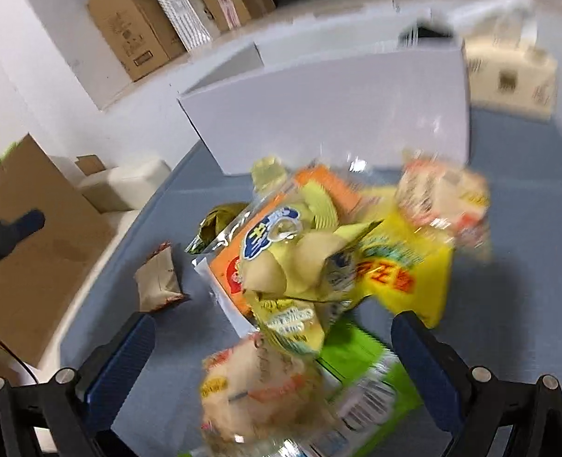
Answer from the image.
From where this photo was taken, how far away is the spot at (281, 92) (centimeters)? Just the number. 23.2
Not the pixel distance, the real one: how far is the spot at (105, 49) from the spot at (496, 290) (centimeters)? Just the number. 117.4
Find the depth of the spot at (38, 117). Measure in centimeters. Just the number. 91.2
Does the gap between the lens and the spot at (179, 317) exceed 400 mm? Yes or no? no
